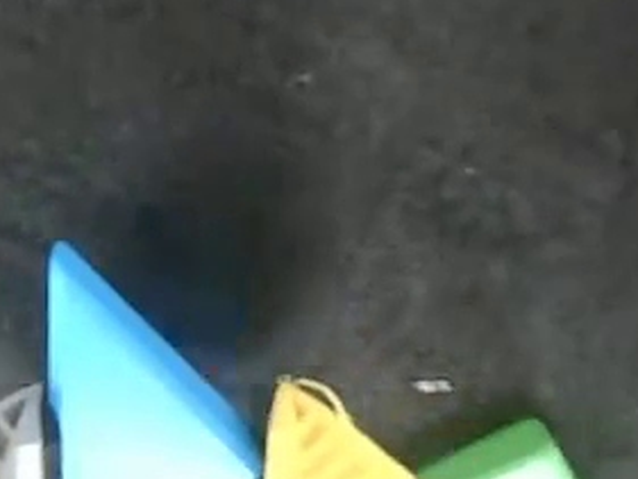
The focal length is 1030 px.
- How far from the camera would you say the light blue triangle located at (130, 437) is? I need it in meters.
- 0.111 meters or so.
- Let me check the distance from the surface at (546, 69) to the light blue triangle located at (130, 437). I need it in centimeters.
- They're about 6.0 centimeters apart.
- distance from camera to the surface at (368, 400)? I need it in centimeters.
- 13.2 centimeters, roughly.
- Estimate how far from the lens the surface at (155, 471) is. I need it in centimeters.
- Roughly 11.3 centimeters from the viewpoint.
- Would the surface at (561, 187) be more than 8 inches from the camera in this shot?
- No
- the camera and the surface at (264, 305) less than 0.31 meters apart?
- Yes
